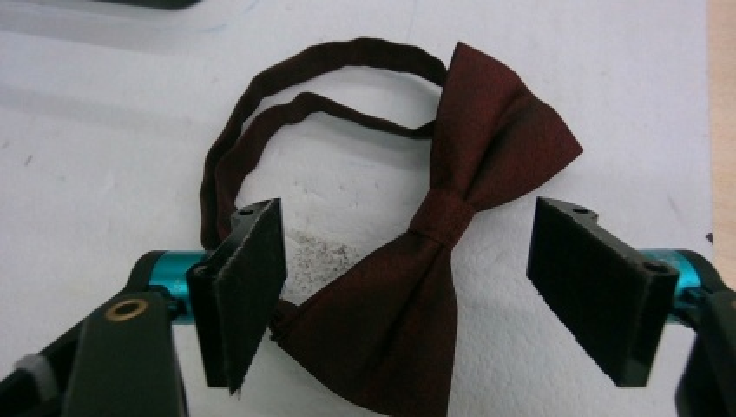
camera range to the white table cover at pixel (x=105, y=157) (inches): 6.2
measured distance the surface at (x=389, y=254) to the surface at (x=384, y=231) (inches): 1.1
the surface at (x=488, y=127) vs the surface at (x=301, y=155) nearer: surface at (x=488, y=127)
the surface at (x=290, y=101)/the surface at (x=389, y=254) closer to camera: surface at (x=389, y=254)
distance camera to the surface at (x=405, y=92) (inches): 6.1
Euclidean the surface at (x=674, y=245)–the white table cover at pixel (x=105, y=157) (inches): 8.8
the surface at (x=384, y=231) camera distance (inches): 5.5
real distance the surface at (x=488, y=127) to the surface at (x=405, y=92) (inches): 1.8
